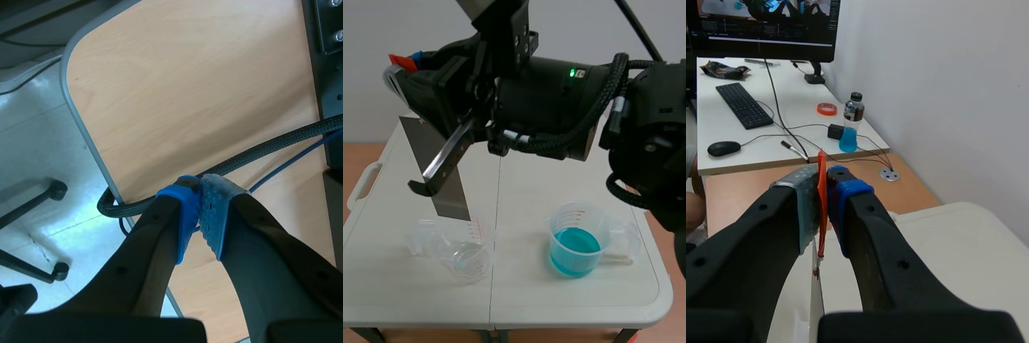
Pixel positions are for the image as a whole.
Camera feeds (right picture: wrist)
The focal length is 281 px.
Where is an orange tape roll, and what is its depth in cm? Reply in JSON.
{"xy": [826, 108], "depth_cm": 128.5}
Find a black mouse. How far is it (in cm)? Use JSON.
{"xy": [724, 148], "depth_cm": 92.2}
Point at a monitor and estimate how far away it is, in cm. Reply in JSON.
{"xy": [762, 29], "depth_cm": 115.0}
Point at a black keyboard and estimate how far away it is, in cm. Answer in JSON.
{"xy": [743, 104], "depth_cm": 118.8}
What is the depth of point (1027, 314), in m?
0.42
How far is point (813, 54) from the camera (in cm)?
127.5
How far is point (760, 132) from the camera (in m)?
1.06
